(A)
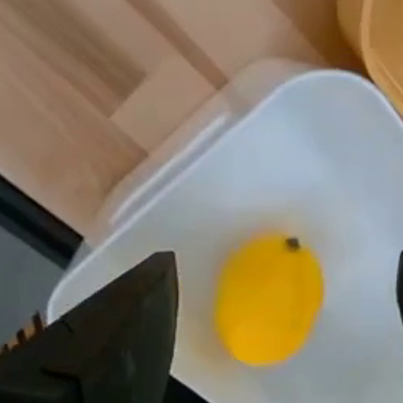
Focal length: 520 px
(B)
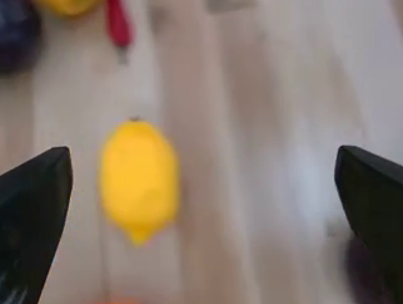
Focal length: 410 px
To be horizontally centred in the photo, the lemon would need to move right.
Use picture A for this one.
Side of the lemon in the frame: right.
